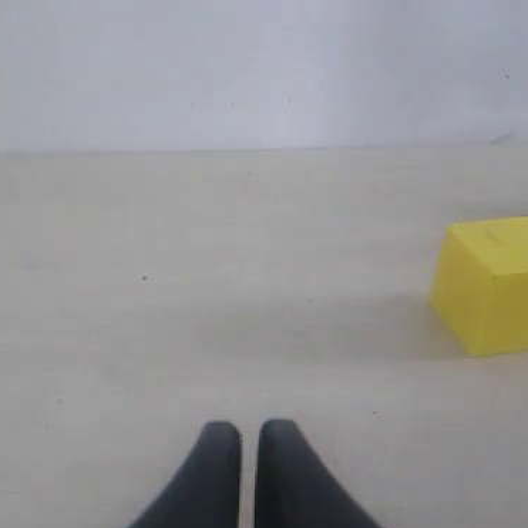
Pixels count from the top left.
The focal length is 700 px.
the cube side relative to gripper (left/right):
right
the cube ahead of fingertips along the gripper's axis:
27.5 cm
